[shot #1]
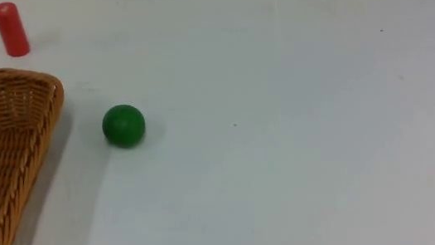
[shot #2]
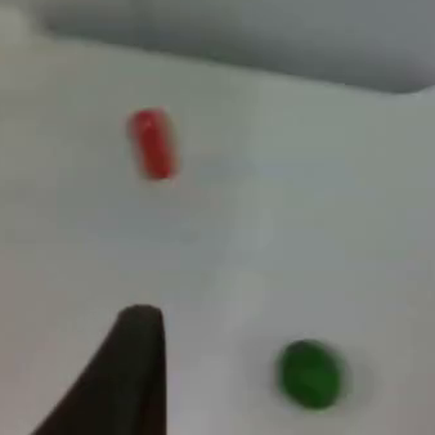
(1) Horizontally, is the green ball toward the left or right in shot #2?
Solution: right
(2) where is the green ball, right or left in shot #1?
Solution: left
